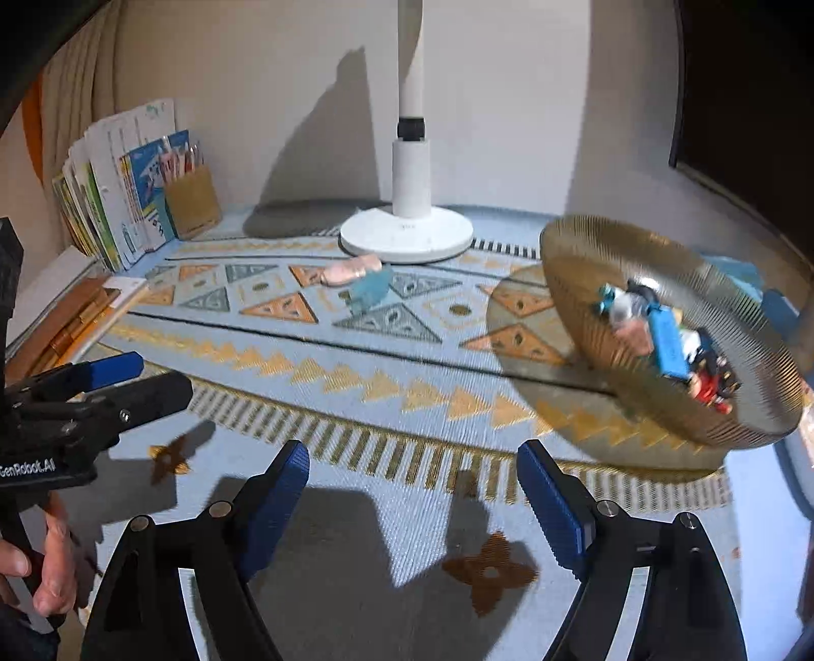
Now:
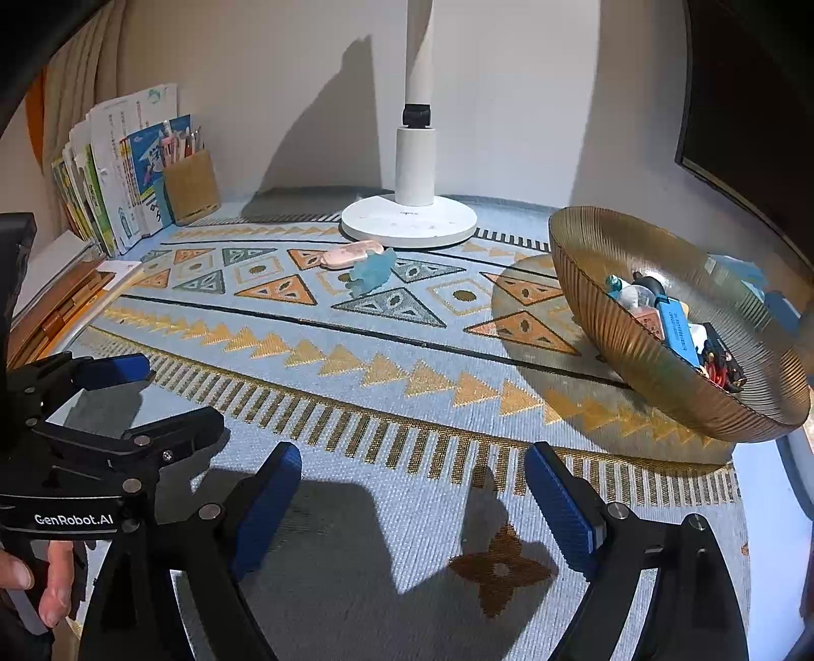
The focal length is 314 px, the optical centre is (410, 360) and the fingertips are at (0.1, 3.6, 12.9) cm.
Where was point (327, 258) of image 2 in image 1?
[328, 275]
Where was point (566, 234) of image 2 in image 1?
[558, 245]
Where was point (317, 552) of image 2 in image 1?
[322, 555]
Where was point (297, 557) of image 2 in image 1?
[304, 559]
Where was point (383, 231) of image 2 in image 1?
[382, 245]
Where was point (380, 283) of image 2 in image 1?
[378, 299]
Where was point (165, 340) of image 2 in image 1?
[174, 359]
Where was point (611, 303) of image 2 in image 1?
[598, 316]
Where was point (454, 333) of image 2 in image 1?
[449, 348]
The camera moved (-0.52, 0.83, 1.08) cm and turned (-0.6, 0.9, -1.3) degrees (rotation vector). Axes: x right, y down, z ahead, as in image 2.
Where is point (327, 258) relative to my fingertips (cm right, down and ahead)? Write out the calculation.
In image 1: (328, 275)
Lens distortion: too large to triangulate
Estimated depth ≈ 26.8 cm
Right of the camera ≈ -7.5 cm
Down from the camera ≈ -9.3 cm
Offset = (right, down, depth) - fingertips = (-7.5, -9.3, 26.8) - (0.1, 3.6, 12.9) = (-7.6, -12.9, 13.9) cm
Between the fingers? no
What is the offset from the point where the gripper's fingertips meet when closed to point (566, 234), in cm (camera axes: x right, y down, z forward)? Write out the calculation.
In image 1: (558, 245)
Lens distortion: too large to triangulate
Estimated depth ≈ 22.7 cm
Right of the camera ≈ 13.2 cm
Down from the camera ≈ -10.7 cm
Offset = (right, down, depth) - fingertips = (13.2, -10.7, 22.7) - (0.1, 3.6, 12.9) = (13.1, -14.3, 9.8) cm
Between the fingers? no
